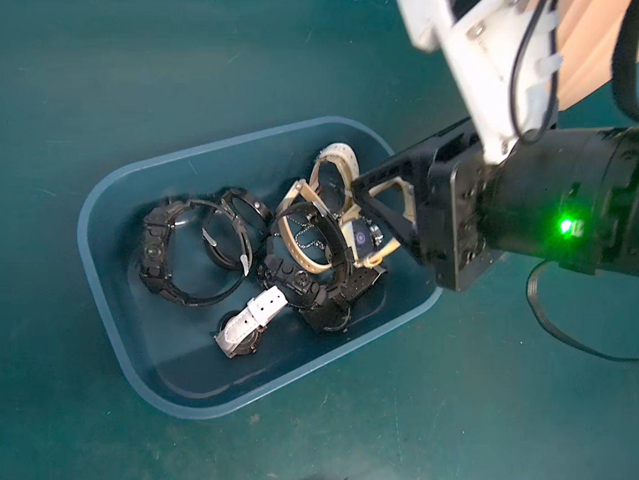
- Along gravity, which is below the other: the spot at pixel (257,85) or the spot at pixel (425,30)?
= spot at pixel (257,85)
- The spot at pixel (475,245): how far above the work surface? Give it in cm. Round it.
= 15
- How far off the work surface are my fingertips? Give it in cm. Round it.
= 19
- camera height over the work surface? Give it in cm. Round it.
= 29
